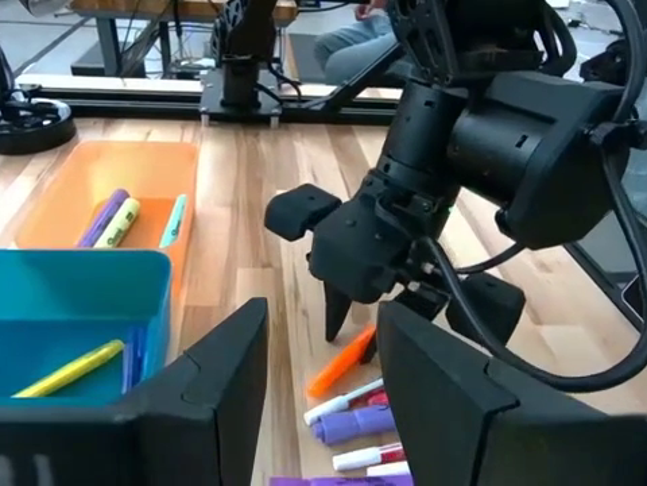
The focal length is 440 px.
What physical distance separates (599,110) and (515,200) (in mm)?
49

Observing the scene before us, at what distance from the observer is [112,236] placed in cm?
40.8

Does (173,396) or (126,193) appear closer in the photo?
(173,396)

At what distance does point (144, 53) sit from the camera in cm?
201.4

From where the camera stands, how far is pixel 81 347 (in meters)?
0.32

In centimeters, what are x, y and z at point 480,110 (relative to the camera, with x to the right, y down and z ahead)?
(8.0, -6.8, 22.9)

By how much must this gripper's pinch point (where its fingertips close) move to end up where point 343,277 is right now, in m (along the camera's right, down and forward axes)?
(0.009, 0.000, 0.143)

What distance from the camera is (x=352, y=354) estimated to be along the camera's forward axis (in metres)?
0.33

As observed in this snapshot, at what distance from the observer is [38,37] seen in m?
3.60

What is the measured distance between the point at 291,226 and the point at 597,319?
303 millimetres

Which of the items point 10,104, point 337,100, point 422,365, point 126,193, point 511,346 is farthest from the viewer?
point 337,100

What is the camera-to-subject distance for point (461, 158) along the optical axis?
0.772ft

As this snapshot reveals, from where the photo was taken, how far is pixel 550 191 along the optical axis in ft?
0.66

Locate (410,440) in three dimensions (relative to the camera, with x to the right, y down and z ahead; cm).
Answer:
(1.7, 3.9, 8.7)

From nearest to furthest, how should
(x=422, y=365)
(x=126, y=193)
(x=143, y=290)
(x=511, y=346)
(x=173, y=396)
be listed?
(x=173, y=396) < (x=422, y=365) < (x=143, y=290) < (x=511, y=346) < (x=126, y=193)

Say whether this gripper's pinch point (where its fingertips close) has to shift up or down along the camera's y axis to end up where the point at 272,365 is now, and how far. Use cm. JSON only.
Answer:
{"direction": "down", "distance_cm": 7.4}

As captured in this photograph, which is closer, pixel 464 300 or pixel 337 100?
pixel 464 300

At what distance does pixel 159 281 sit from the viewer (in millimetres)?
330

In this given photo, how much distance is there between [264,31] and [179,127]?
189 mm

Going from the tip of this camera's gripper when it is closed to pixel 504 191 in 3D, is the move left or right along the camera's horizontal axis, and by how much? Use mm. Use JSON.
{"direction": "right", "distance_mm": 85}

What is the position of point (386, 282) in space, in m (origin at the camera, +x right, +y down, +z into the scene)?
(0.034, 0.022, 0.247)

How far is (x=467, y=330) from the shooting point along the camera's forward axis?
0.28 metres

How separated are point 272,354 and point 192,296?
0.10 m

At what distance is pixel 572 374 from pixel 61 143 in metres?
0.65

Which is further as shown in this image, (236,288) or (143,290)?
(236,288)

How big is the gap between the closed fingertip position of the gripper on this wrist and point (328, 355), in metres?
0.25

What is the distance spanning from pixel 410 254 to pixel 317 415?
128mm
